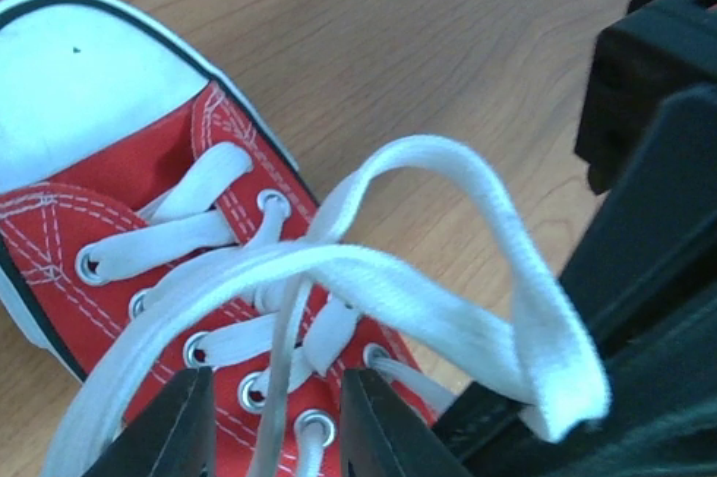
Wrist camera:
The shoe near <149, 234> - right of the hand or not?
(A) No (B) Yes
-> A
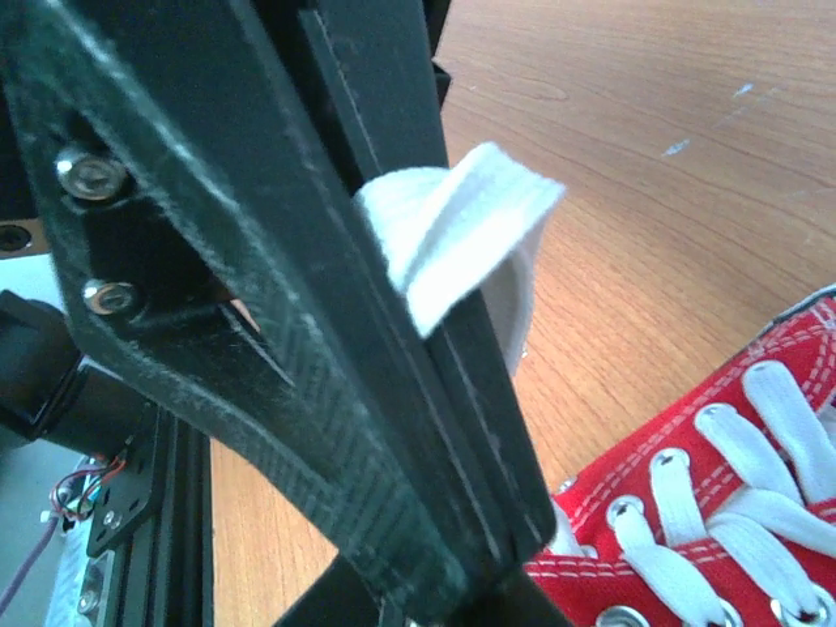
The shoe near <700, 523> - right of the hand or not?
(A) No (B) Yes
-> B
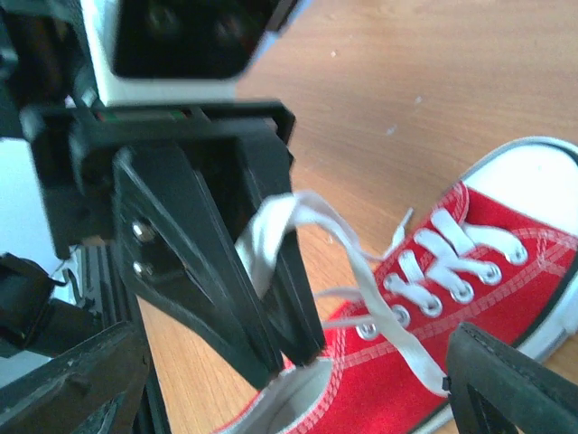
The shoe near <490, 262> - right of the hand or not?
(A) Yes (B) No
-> A
